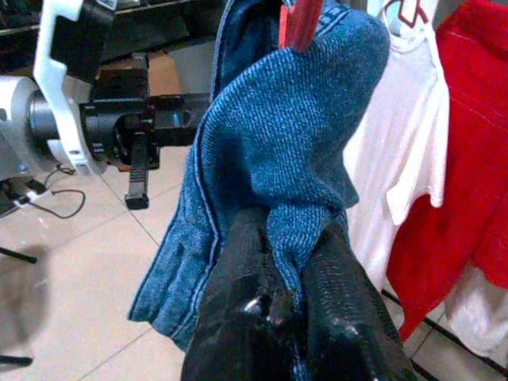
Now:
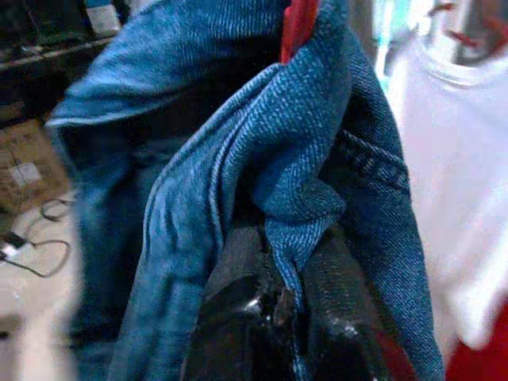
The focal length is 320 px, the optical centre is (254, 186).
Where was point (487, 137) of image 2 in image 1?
[412, 85]
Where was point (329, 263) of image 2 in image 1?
on the gripper
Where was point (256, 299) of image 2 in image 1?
on the gripper
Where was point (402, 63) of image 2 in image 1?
hidden
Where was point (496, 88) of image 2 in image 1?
[418, 52]
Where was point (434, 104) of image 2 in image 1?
[389, 67]
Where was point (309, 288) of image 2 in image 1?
on the gripper
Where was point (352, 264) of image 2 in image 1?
on the gripper
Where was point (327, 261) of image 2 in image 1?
on the gripper
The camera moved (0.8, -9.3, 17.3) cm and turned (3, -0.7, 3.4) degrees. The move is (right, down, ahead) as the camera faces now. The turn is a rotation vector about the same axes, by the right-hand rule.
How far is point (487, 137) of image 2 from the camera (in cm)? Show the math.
In image 1: (412, 85)
Lens distortion: small
Without the rotation = (412, 85) rotated by (-3, 0.7, -3.4) degrees = (409, 93)
Shift in x = 409 − 487 = -78 px
Pixels from centre = 409 − 254 = 155 px
Depth = (focal length × move right − pixels from centre × move ahead) ÷ shift = (320 × 0.8 − 155 × 17.3) ÷ (-78) = (256 − 2681.5) ÷ (-78) = -2425.5 ÷ (-78) = 31.1 cm
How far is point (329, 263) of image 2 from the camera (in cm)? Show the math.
In image 1: it moves with the camera, so can't triangulate
Depth ≈ 6.4 cm
